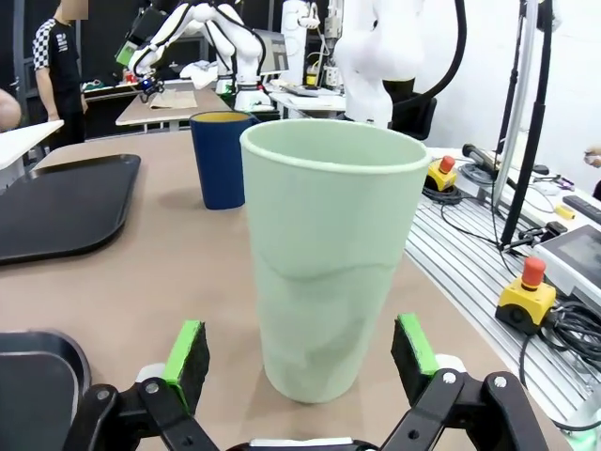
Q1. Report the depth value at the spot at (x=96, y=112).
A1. About 345.9 cm.

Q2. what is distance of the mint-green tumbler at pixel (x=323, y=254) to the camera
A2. About 13.4 cm.

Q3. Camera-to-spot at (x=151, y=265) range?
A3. About 31.5 cm.

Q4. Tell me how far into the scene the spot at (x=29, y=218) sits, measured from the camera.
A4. About 37.6 cm.

